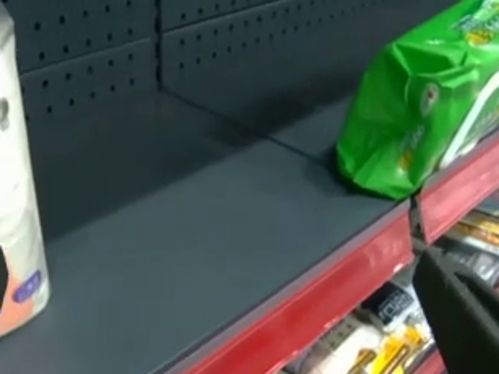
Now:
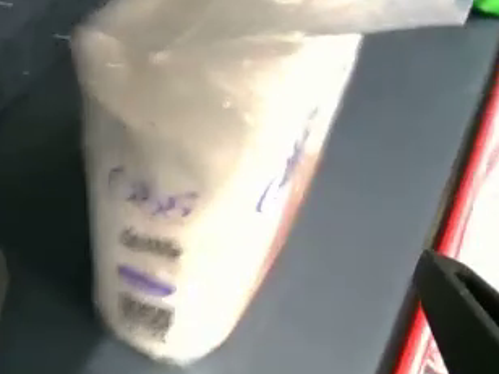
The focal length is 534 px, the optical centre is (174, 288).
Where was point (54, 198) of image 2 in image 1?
out of view
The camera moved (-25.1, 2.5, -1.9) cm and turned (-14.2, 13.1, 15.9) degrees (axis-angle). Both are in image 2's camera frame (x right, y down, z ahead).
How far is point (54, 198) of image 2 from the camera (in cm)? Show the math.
Same point in image 1: out of view, so can't triangulate
Depth by eye ≈ 33.4 cm
